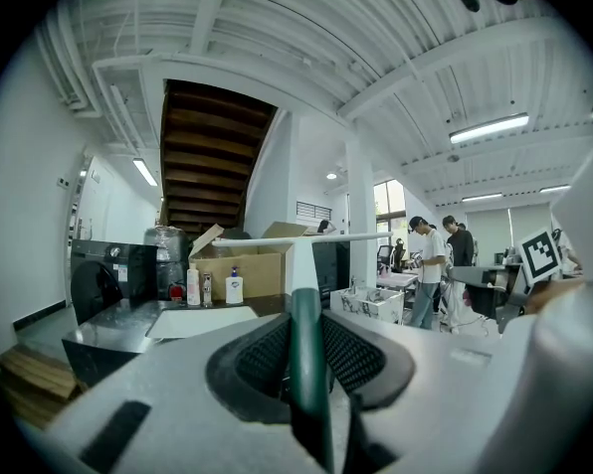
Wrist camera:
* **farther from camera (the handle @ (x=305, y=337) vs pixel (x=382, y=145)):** pixel (x=382, y=145)
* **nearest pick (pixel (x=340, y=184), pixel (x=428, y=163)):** pixel (x=428, y=163)
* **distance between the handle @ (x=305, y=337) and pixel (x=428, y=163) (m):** 3.47
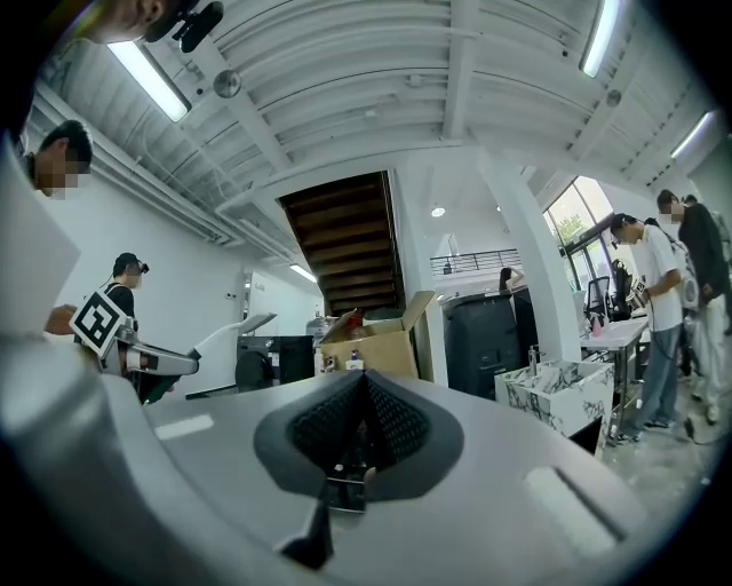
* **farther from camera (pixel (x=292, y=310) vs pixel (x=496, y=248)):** pixel (x=496, y=248)
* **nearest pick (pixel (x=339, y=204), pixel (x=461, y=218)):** pixel (x=339, y=204)
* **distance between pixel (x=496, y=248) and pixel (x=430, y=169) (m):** 4.22
